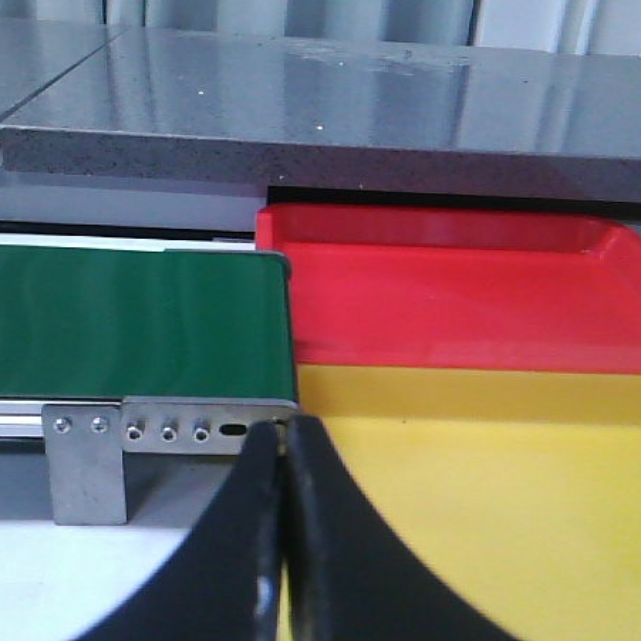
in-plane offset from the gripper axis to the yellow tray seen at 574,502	right by 14 centimetres, then down by 16 centimetres
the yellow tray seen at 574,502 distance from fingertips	29 centimetres
